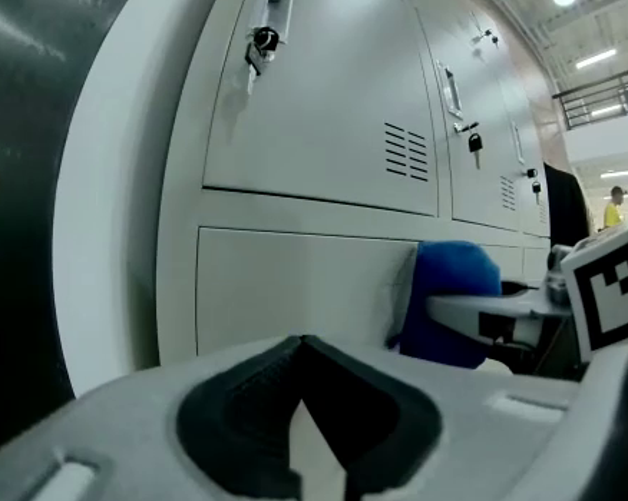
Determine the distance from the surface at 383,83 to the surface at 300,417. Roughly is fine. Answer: around 39 centimetres
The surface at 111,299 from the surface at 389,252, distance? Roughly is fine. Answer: around 26 centimetres
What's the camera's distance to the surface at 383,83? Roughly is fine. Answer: around 21 centimetres
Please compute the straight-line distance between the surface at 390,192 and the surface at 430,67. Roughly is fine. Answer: around 25 centimetres
